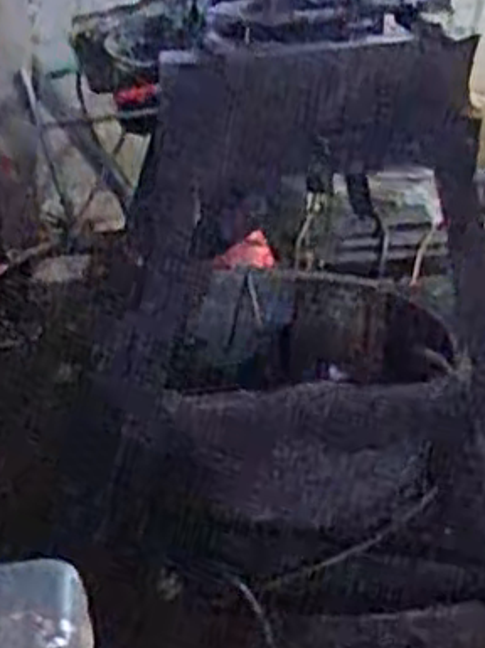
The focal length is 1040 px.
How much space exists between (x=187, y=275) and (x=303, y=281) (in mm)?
304

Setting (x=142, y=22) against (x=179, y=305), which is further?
(x=179, y=305)

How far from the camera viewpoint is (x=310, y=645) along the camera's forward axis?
51.41 inches

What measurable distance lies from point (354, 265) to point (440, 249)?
21.4 cm

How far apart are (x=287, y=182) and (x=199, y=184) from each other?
0.154 m

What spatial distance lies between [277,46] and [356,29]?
0.082m

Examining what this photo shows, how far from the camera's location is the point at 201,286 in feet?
6.372

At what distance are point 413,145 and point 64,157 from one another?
5.827 feet

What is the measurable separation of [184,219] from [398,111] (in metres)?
0.860

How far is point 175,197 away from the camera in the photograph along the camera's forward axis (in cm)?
192.2

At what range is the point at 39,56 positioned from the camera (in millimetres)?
2825

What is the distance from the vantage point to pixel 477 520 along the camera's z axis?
1.398 m

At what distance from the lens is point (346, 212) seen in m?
2.014

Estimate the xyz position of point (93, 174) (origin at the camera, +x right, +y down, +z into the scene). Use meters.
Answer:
(-0.394, -0.393, 2.748)

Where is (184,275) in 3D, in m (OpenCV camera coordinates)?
(-0.111, -0.091, 1.968)

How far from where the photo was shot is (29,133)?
284.8cm

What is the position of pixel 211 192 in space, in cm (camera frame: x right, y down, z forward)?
(-5.8, -23.2, 187.9)

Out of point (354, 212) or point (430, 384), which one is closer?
point (430, 384)

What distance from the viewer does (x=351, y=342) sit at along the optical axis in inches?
65.88

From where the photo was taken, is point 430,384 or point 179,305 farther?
point 179,305

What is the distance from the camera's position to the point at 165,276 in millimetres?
1983
